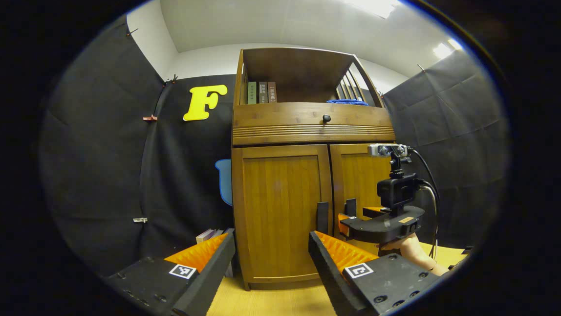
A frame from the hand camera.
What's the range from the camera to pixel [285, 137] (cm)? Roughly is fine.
46

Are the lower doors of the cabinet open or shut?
The lower doors of the cabinet are shut.

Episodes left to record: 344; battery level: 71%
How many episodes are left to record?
There are 344 episodes left to record.

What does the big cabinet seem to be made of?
It seems to be made of wood.

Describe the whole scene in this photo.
A tall brown cabinet with an open shelf on top stands in a space lined with dark sheets, and a yellow letter F hangs to its left. Some books sit on the open shelf. Black gripper jaws with orange parts reach in from the bottom, and another gripper with a hand by it is on the right.

